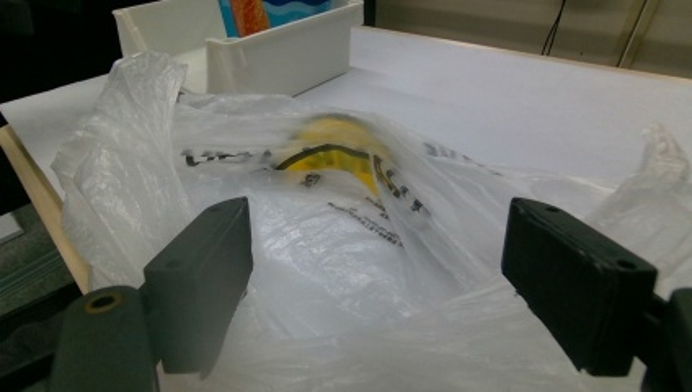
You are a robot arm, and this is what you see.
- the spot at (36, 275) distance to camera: 1134 mm.
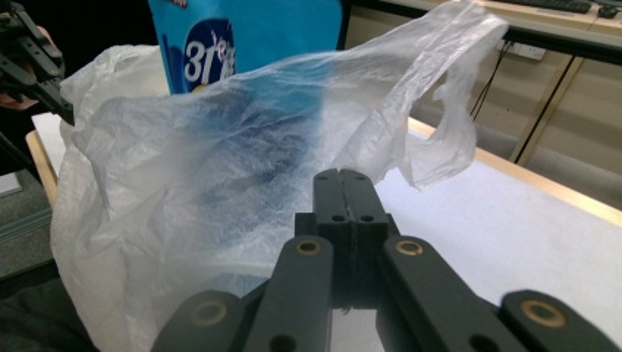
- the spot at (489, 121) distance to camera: 1509 mm.
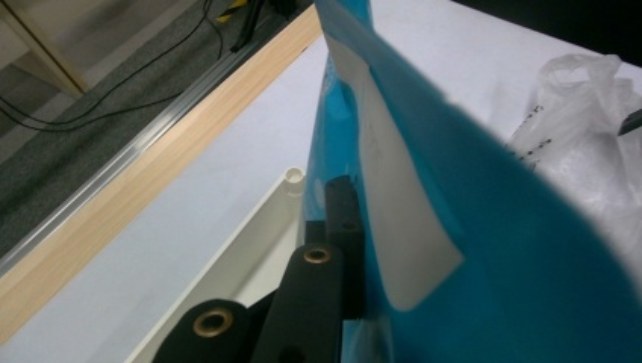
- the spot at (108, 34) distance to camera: 1497 mm.
